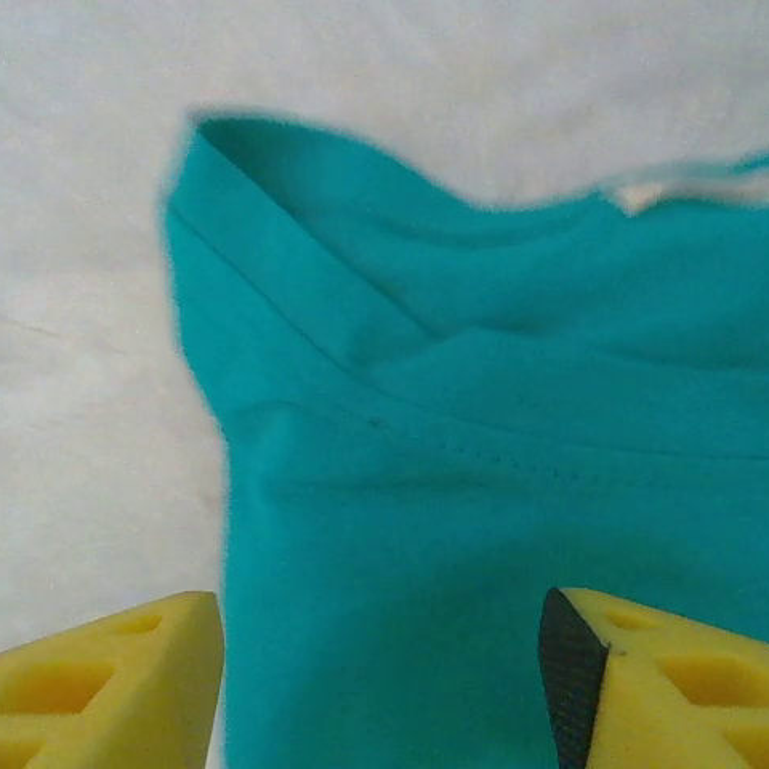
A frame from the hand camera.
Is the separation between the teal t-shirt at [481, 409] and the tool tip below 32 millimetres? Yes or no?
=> No.
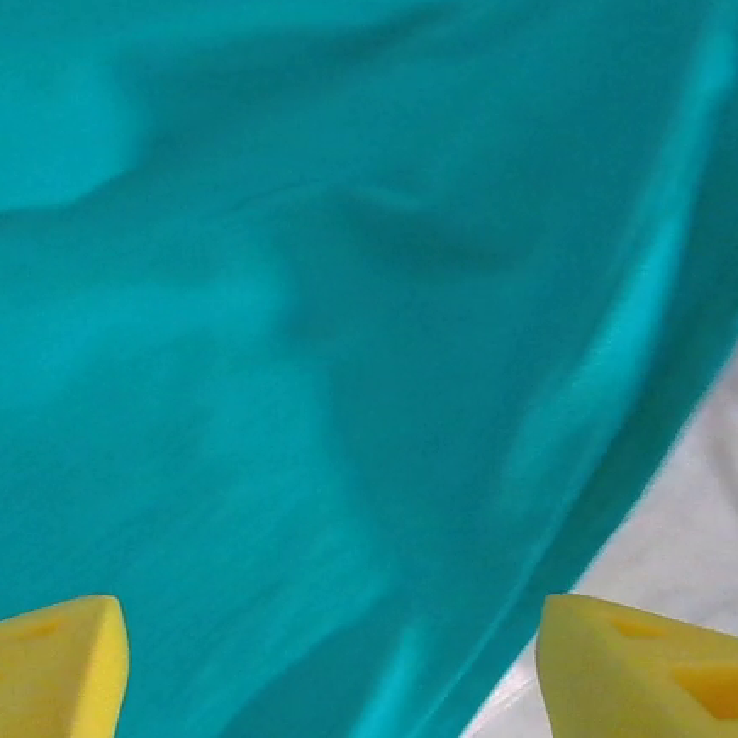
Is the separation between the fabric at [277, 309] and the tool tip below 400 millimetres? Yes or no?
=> Yes.
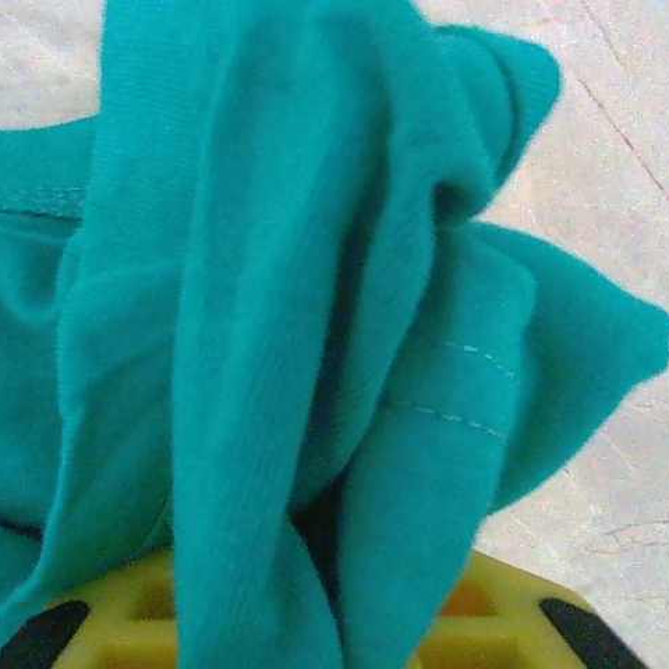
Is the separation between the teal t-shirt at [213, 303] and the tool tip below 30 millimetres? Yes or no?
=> No.
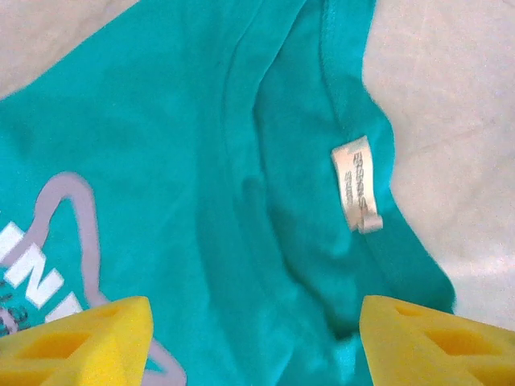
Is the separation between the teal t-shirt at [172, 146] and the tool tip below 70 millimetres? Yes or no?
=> No.
